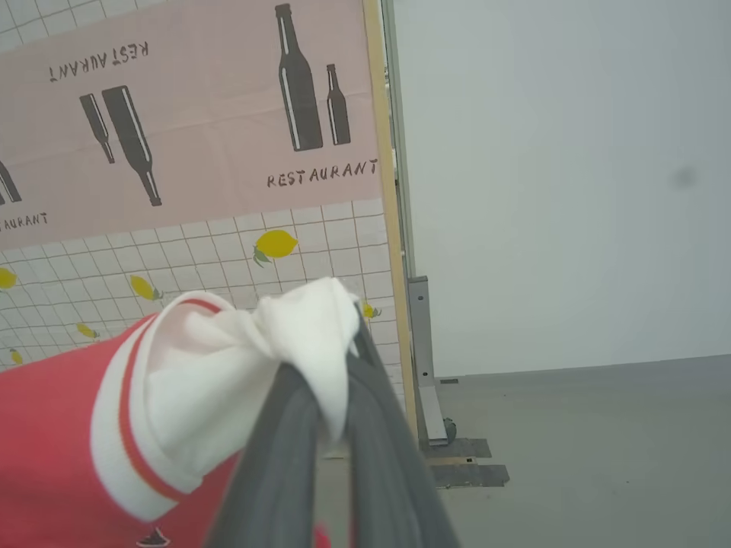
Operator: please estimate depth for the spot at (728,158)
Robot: Around 29.6 in.
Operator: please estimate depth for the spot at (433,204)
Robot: Around 31.5 in.
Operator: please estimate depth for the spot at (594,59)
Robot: Around 26.9 in.
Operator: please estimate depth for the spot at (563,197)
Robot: Around 31.1 in.
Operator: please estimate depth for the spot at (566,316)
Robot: Around 36.0 in.
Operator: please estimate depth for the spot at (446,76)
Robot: Around 27.3 in.
